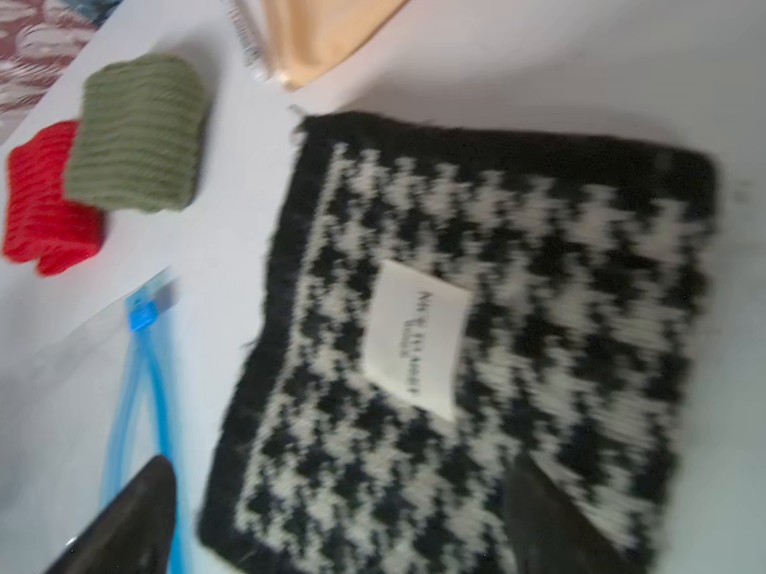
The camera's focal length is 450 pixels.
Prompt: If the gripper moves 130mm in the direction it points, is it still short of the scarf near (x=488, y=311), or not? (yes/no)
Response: no

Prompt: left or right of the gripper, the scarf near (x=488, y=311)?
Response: Right, as far as I can tell.

